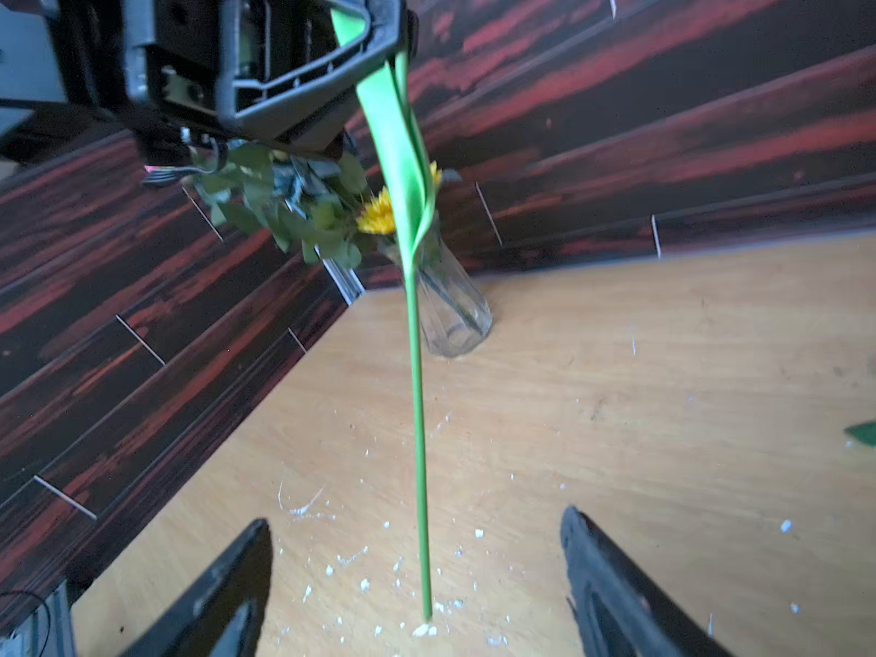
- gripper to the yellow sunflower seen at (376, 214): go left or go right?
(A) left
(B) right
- (A) left
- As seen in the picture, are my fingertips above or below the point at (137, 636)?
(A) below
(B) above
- (B) above
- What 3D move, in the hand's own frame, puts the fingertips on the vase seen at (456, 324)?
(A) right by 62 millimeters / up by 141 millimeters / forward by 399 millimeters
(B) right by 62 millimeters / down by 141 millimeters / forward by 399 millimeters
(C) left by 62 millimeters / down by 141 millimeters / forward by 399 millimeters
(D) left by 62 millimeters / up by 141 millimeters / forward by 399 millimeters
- (B) right by 62 millimeters / down by 141 millimeters / forward by 399 millimeters
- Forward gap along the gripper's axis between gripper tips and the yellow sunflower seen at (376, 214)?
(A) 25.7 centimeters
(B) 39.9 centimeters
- (B) 39.9 centimeters
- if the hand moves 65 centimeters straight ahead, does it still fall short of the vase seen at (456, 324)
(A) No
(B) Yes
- (A) No
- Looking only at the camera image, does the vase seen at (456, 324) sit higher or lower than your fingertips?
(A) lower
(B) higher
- (B) higher
